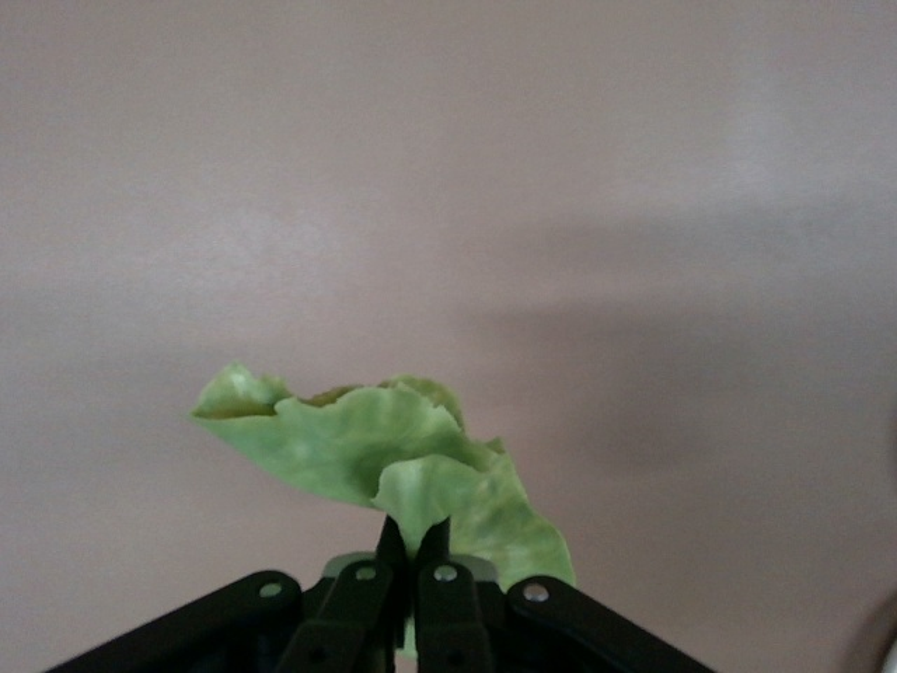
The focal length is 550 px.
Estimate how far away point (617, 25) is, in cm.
32.6
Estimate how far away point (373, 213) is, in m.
0.346
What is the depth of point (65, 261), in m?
0.354
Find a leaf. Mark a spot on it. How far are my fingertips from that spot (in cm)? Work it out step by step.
Where the fingertips would meet: pixel (418, 548), depth ≈ 16.4 cm
Leaf: pixel (377, 456), depth ≈ 13.2 cm
Forward = object depth - fingertip depth = 13.2 - 16.4 = -3.2 cm
Right of the fingertips ≈ -0.8 cm
Down from the fingertips ≈ -3.5 cm
Distance = sqrt(forward^2 + right^2 + down^2) = sqrt((-3.2)^2 + (-0.8)^2 + (-3.5)^2) = 4.8 cm
